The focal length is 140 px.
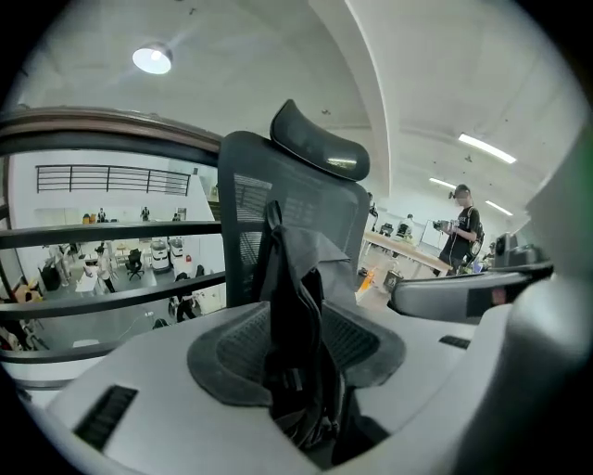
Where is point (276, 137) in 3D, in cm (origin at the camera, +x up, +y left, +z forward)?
(22.1, 4.2, 28.1)

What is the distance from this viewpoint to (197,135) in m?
0.222

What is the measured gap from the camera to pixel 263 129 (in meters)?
4.096

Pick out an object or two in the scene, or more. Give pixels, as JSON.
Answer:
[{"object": "bag", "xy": [296, 315]}]

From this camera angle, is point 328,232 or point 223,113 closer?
point 328,232

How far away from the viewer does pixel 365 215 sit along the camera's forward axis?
19.83 inches

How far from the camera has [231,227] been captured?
0.851 feet

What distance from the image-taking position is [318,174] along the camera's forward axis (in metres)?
0.386

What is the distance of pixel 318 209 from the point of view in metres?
0.398

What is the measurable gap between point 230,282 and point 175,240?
17.404ft

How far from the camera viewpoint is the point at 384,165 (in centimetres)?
246.0

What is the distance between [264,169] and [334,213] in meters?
0.257

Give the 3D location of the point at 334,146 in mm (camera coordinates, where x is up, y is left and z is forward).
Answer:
(287, -129, 401)

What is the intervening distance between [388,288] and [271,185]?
89.07 inches

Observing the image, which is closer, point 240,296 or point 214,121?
point 240,296

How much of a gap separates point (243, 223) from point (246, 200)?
0.152ft

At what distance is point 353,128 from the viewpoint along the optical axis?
3149mm

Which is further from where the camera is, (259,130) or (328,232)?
(259,130)
